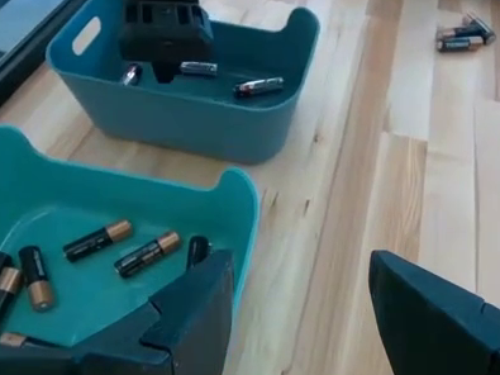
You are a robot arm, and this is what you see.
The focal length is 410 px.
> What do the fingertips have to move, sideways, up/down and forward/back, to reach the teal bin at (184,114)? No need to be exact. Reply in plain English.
8 centimeters left, 1 centimeter up and 22 centimeters forward, relative to the hand.
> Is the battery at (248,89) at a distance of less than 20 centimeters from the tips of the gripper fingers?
Nope
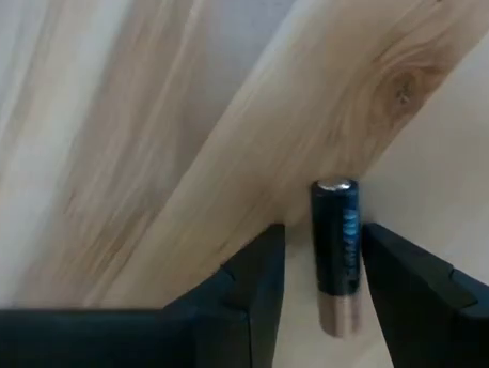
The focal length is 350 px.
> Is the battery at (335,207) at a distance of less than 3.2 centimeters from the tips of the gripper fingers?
Yep
